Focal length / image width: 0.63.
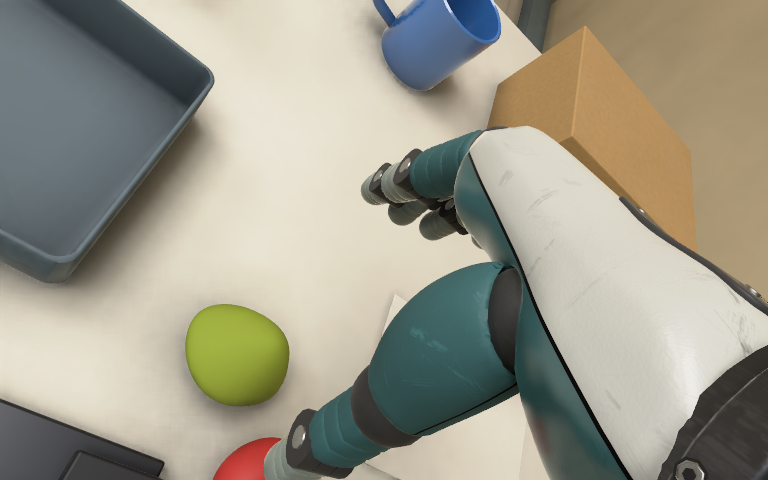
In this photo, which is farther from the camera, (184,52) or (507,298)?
(184,52)

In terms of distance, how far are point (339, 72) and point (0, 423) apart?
0.351 metres

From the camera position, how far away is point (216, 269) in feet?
1.071

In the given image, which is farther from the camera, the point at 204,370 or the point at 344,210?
the point at 344,210

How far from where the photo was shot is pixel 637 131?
1.700 feet

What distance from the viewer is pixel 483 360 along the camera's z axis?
0.097 meters

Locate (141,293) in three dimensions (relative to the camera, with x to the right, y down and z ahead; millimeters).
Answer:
(-145, 32, 294)

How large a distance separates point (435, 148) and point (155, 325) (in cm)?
21.5

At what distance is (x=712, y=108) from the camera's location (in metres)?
1.332

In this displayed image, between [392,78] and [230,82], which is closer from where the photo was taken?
[230,82]

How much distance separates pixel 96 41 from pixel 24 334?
186 millimetres

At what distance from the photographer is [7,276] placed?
0.846 feet

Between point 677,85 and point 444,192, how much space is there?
5.380 feet

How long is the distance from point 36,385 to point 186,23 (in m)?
0.263

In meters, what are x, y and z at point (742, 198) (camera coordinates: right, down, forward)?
(0.814, -0.094, 1.120)

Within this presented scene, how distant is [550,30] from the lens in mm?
2370

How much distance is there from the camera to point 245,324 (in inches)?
11.02

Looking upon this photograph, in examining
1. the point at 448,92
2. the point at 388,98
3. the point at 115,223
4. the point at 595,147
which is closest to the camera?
the point at 115,223

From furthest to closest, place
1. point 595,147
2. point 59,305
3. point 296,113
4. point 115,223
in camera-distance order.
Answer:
point 595,147, point 296,113, point 115,223, point 59,305

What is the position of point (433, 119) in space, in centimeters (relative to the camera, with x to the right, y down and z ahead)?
(5.1, -12.5, 51.1)

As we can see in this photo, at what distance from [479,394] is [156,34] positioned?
29.4cm

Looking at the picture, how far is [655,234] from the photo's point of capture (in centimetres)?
9.5

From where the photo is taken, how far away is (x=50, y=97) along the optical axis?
0.292 m
